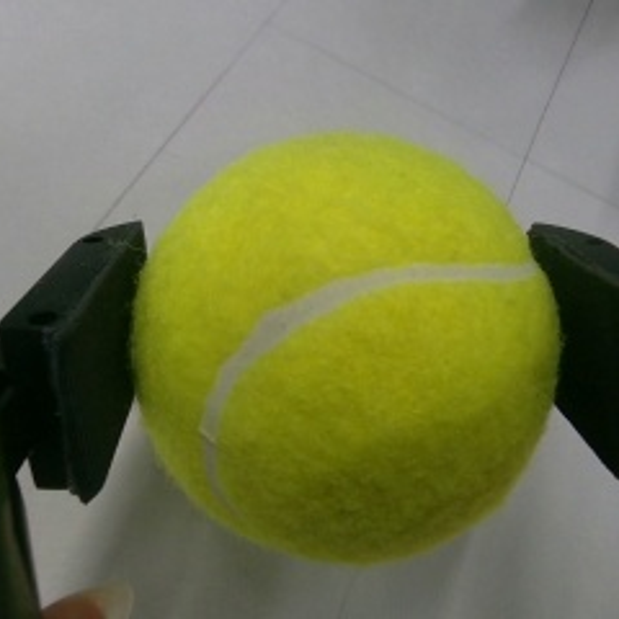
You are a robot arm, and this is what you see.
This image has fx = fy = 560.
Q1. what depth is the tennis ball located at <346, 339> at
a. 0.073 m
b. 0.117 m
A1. a. 0.073 m

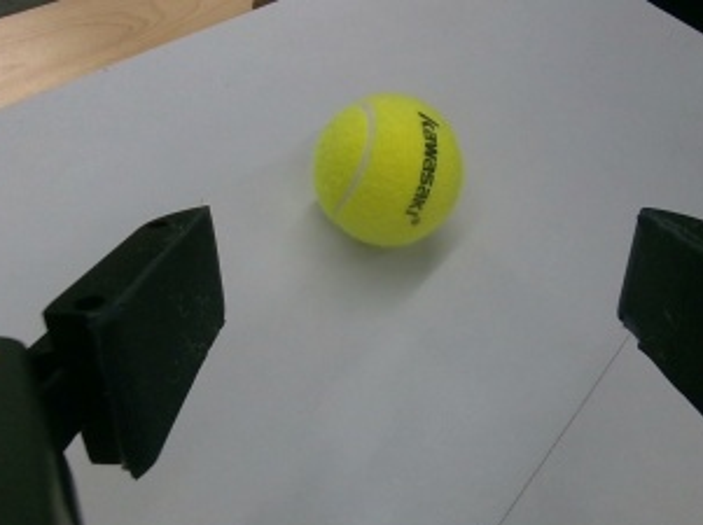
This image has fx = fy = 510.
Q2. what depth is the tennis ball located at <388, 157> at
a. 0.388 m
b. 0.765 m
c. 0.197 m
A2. c. 0.197 m

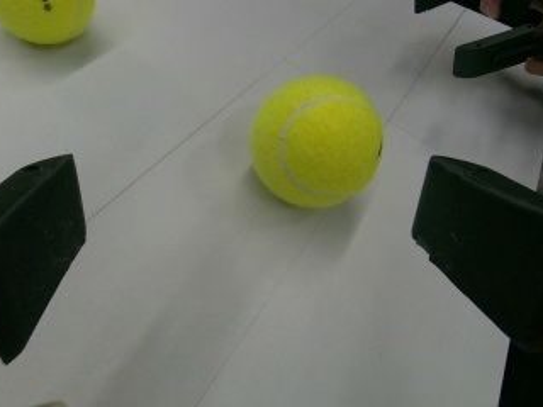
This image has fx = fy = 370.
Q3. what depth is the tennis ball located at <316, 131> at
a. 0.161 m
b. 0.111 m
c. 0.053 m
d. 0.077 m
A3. a. 0.161 m

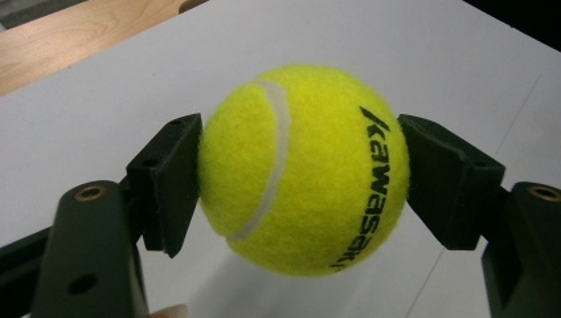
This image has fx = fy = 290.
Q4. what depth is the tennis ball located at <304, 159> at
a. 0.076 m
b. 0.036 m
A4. a. 0.076 m

